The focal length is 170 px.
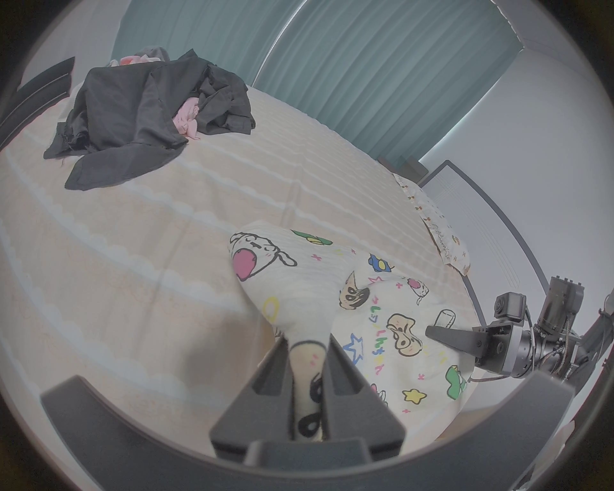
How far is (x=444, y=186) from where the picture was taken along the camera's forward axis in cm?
106.8

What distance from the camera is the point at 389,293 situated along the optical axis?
0.15 metres

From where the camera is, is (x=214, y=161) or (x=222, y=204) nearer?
(x=222, y=204)

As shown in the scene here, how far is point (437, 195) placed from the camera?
3.635ft

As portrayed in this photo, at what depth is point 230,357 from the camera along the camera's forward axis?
0.343 feet

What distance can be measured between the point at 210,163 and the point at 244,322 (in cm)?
22.5

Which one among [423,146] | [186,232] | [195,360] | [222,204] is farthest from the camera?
[423,146]

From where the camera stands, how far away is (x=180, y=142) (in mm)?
187

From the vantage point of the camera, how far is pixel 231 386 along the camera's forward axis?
0.09 meters

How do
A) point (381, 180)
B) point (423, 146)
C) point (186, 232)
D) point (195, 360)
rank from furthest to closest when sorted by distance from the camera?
1. point (423, 146)
2. point (381, 180)
3. point (186, 232)
4. point (195, 360)

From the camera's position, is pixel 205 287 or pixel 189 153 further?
pixel 189 153

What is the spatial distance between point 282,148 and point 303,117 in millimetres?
653

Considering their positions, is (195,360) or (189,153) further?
(189,153)

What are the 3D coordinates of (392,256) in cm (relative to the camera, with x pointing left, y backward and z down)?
(-19.0, -33.8, 2.3)

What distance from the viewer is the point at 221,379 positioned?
91 mm

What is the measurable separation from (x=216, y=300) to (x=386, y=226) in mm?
426

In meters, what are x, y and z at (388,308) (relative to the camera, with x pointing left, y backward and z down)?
(-0.078, -0.141, 0.059)

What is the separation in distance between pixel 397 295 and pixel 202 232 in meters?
0.21

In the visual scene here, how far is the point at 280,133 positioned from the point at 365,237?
0.38m

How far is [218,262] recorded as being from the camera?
0.472ft

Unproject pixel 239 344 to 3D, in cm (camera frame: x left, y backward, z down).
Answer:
(5.2, -11.4, 7.8)

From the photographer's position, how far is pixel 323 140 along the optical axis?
0.64 metres
